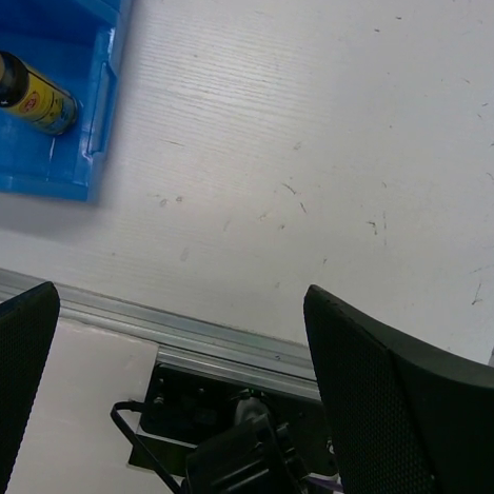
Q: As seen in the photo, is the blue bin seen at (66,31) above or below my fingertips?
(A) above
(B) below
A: (A) above
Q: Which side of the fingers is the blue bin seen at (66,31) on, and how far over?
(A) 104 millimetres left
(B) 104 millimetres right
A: (A) 104 millimetres left
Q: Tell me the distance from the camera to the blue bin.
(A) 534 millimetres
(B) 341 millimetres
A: (B) 341 millimetres
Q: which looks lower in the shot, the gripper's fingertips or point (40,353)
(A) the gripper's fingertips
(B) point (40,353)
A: (B) point (40,353)
